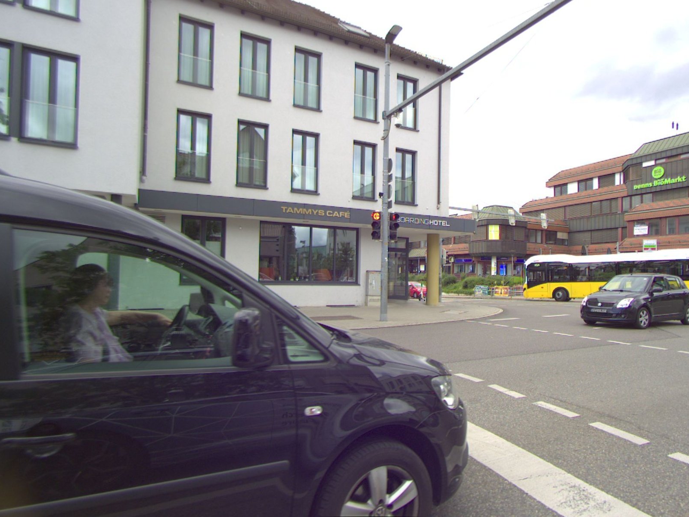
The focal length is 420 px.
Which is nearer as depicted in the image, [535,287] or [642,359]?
[642,359]

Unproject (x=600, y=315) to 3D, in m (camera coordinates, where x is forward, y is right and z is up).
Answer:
(12.41, 7.82, -1.68)

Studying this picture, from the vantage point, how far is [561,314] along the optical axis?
45.1 feet

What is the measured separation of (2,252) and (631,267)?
34522mm

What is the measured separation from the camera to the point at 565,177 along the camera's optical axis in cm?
5732

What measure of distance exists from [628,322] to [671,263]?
70.3 ft

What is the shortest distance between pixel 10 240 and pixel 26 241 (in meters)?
0.06

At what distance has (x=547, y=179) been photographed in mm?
60202

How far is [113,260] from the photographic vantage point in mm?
1878

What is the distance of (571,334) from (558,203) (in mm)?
54037

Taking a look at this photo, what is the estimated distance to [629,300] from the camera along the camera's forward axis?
11452 millimetres

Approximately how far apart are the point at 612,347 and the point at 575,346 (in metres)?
0.66

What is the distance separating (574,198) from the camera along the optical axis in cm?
5391

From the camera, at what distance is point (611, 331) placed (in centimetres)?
960

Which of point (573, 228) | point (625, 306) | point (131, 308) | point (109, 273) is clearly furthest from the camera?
point (573, 228)

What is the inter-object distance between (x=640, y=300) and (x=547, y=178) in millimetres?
54843

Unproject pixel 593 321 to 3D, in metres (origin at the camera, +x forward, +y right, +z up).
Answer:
(11.87, 7.28, -1.75)

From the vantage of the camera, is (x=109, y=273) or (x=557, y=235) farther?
(x=557, y=235)

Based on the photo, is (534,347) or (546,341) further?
(546,341)

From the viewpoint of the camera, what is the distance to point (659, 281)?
481 inches

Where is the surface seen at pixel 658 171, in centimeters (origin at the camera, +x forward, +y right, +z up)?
(4437, 3452, 920)

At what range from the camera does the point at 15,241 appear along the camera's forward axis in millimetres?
1593

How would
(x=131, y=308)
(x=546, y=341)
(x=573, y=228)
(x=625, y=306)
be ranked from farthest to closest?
(x=573, y=228)
(x=625, y=306)
(x=546, y=341)
(x=131, y=308)
